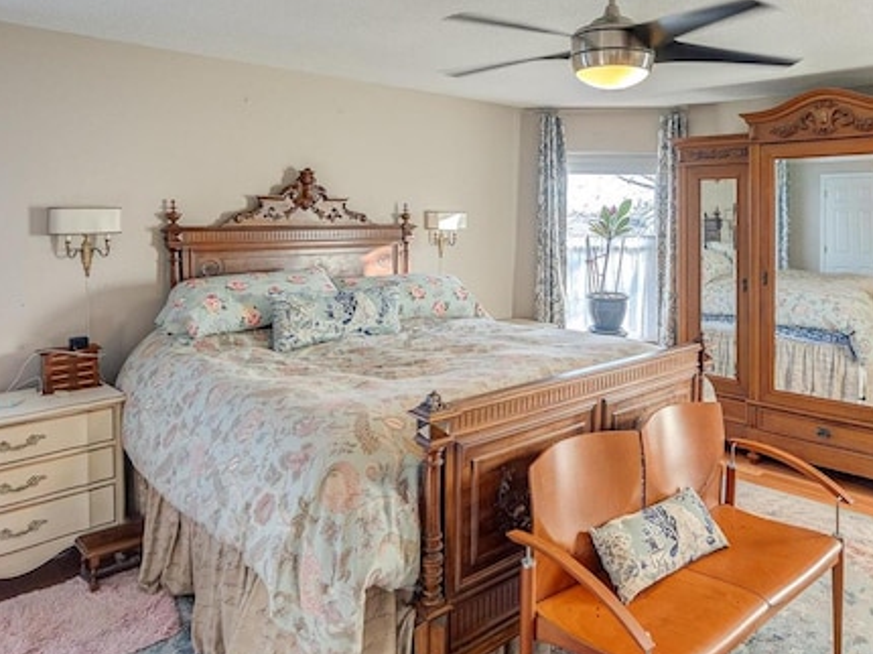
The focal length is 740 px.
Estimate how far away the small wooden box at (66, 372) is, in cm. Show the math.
Endpoints: (40, 369), (100, 369)
Actual span: about 28.0 cm
Span in the image = 100 - 40 = 60 px
Depth = focal length * actual span / span in the image = 740 * 28.0 / 60 = 345.3 cm
